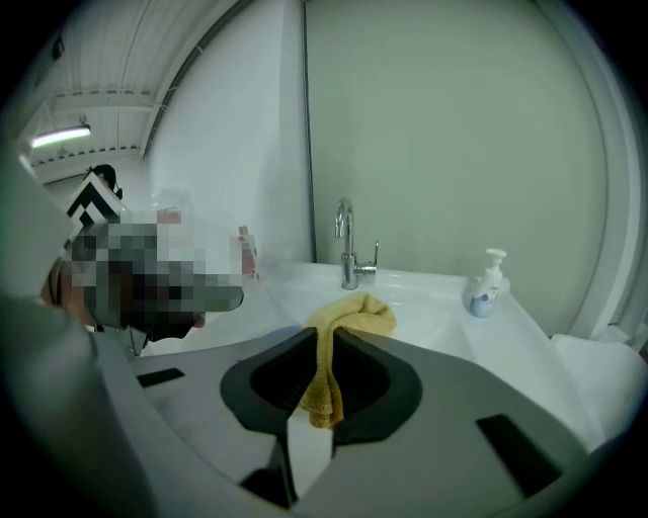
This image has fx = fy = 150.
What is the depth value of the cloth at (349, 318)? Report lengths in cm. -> approximately 10.9 cm
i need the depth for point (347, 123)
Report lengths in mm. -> approximately 490 mm
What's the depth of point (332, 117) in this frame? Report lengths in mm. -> approximately 503 mm
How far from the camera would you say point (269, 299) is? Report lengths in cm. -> approximately 52.0 cm
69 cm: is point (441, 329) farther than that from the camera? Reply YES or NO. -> NO
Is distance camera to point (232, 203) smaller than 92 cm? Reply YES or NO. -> YES
